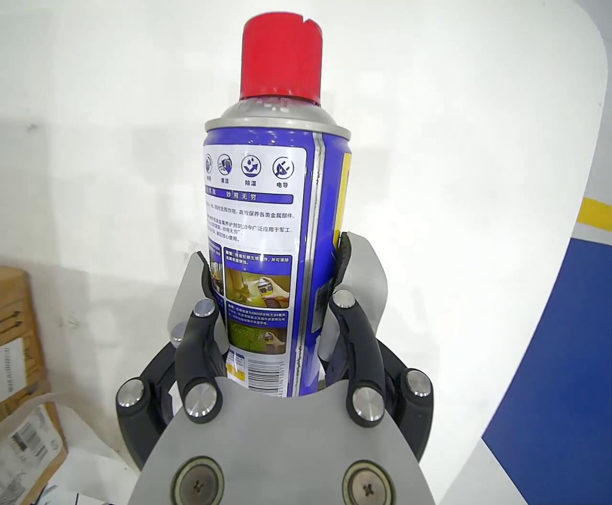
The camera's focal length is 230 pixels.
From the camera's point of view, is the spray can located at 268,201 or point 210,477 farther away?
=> My answer is the spray can located at 268,201.
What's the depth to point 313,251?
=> 4.3 inches from the camera.
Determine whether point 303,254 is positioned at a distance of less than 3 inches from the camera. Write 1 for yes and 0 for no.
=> 0
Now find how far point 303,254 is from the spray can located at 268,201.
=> ~1.1 inches
